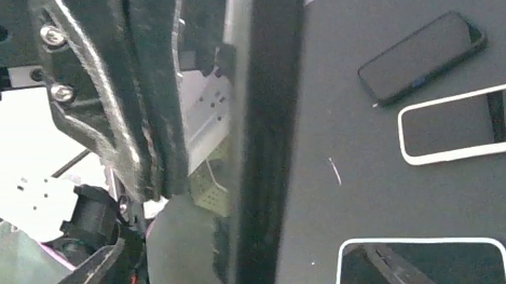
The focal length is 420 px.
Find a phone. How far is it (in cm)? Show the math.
Location: (446, 41)
Edge pixels: (367, 90), (472, 25)
Apparent size = sqrt((472 - 367)^2 + (90 - 25)^2) = 123 px
Real size ≈ 14.8 cm
Distance from the camera = focal length * real size / apparent size = 420 * 14.8 / 123 = 50.5 cm
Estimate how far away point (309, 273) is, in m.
0.459
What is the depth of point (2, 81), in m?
0.159
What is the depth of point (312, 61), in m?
0.652
